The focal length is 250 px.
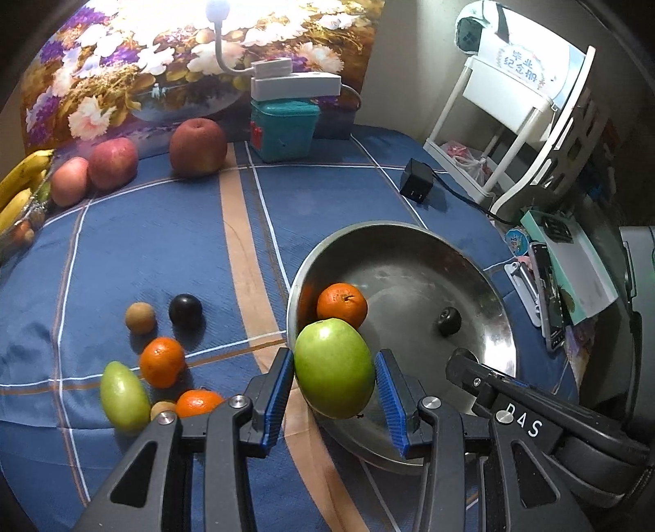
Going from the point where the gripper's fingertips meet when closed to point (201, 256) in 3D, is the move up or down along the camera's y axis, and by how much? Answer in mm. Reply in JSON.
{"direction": "up", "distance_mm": 63}

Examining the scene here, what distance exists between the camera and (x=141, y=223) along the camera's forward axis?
206 mm

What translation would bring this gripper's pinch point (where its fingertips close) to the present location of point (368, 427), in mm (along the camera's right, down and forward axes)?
(28, 70, 37)

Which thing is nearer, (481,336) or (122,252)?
(122,252)

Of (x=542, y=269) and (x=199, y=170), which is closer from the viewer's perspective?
(x=199, y=170)

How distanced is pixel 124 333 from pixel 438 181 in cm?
50.0

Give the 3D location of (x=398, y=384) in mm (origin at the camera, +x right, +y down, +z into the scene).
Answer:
(25, 36, 85)

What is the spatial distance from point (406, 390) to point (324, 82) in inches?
13.54

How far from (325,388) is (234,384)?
0.096m

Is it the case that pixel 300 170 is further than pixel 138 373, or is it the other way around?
pixel 300 170

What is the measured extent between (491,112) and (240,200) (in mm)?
520

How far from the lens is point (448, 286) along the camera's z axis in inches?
10.33

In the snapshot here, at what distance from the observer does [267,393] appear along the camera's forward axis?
0.081 metres

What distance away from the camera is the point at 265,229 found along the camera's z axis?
239mm

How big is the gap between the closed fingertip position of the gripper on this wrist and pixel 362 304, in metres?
0.068

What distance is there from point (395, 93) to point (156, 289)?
0.562 metres

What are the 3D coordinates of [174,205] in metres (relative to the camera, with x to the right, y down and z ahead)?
(-0.173, -0.092, 0.228)

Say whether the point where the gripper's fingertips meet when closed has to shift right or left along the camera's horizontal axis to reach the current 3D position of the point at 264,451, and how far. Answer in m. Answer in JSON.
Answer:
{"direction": "left", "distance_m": 0.020}

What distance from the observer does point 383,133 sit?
0.464 metres

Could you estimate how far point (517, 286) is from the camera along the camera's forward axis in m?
0.310

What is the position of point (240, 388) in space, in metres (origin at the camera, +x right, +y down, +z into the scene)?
(-0.065, 0.073, 0.162)

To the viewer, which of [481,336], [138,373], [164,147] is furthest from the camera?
[164,147]

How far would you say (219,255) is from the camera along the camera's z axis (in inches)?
8.29

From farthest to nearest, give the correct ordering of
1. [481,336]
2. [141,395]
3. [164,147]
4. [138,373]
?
[164,147] → [481,336] → [138,373] → [141,395]

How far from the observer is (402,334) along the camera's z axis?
22.1cm

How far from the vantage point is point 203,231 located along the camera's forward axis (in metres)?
0.220

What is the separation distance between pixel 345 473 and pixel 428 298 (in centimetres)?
18.6
